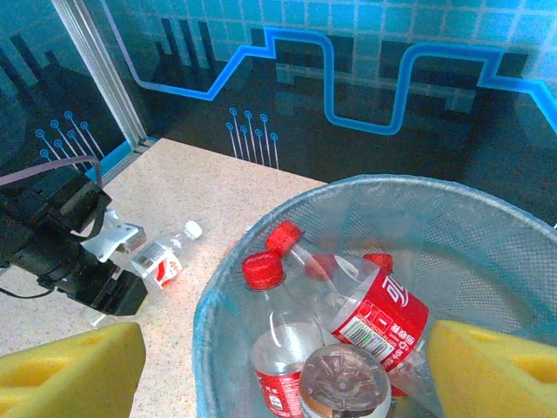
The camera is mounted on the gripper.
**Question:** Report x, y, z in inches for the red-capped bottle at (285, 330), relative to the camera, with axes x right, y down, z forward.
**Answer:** [0.2, 3.5, 10.1]

